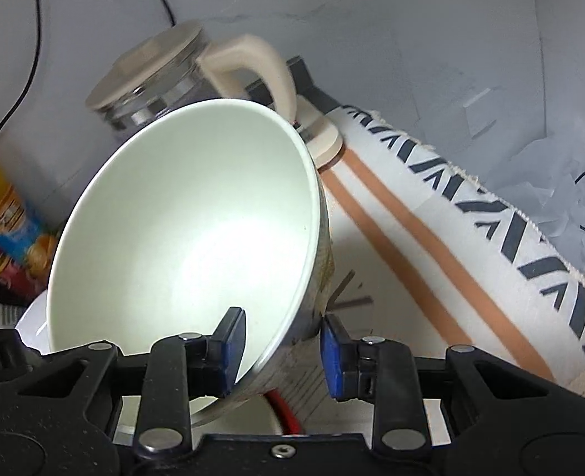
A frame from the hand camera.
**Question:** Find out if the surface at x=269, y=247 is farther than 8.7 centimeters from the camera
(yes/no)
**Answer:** Yes.

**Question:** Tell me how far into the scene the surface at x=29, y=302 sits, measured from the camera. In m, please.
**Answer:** About 0.531 meters.

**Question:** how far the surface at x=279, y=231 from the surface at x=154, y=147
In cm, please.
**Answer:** About 7.2 centimeters.

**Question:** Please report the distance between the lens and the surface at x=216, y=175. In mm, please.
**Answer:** About 190 millimeters.

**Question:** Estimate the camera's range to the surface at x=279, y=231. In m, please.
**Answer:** About 0.184 meters.

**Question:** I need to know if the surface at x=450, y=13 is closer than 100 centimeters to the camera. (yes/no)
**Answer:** Yes.

